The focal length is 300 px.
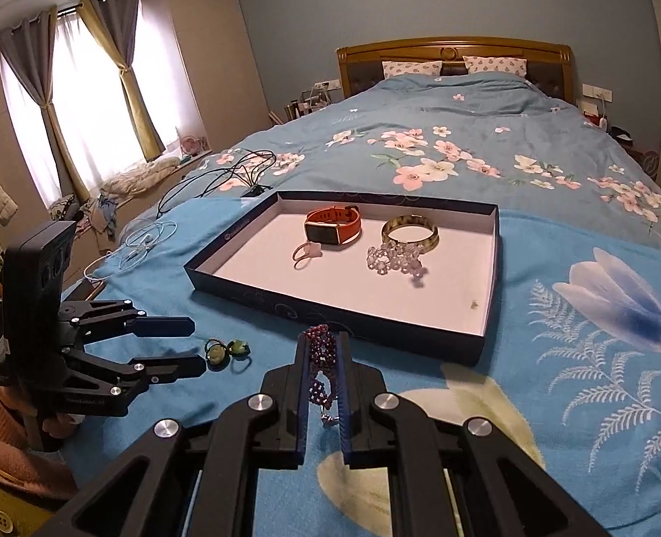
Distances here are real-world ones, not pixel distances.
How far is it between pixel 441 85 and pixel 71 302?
1.99 meters

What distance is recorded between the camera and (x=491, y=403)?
159mm

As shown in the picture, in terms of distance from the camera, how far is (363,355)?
21.5 centimetres

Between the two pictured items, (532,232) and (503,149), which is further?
(503,149)

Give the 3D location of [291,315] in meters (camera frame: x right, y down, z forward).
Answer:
(-0.033, 0.039, 0.251)

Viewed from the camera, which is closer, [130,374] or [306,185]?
[130,374]

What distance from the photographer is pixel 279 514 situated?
13.0 centimetres

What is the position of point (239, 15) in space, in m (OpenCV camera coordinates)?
(-0.855, -2.462, 2.069)

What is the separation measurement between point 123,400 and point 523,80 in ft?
6.96

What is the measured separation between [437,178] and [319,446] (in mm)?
531

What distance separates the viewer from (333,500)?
13.4 cm

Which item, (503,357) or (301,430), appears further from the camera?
(503,357)

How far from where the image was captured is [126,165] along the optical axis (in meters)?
2.03

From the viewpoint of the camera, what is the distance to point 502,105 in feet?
4.00

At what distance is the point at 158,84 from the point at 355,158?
8.151ft

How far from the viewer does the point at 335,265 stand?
0.31m

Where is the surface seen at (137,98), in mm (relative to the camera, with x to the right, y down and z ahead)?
(-1588, -1420, 1850)

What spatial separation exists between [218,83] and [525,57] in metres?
2.44

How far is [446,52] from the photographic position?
160.5 centimetres

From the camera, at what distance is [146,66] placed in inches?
72.11

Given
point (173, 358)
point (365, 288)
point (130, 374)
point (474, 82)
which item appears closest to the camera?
point (130, 374)

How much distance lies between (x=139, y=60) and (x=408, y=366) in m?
2.94

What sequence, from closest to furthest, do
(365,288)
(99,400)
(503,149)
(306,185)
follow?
(99,400), (365,288), (306,185), (503,149)
